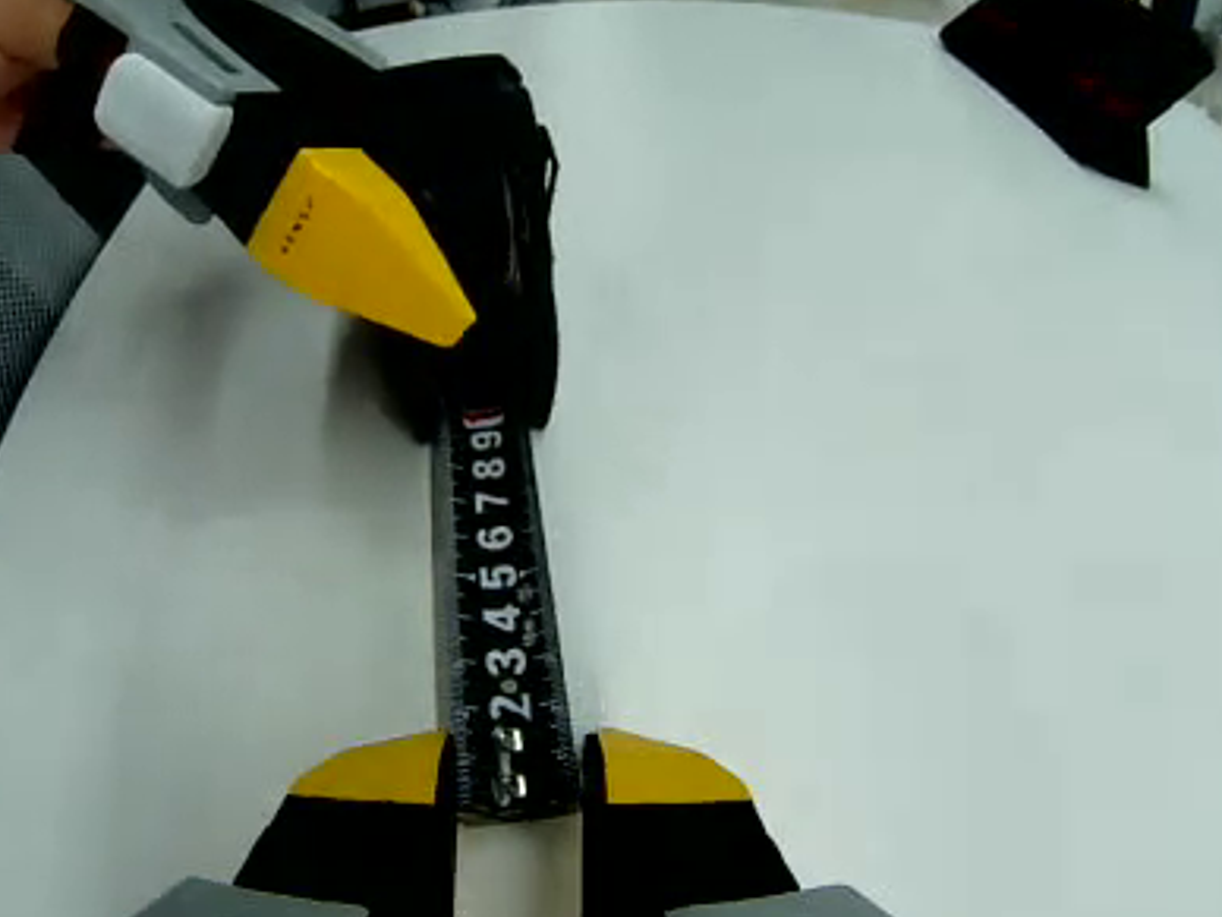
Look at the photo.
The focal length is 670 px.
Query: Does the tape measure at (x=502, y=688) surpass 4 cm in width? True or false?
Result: false
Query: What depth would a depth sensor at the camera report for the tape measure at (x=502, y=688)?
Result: approximately 11.7 cm
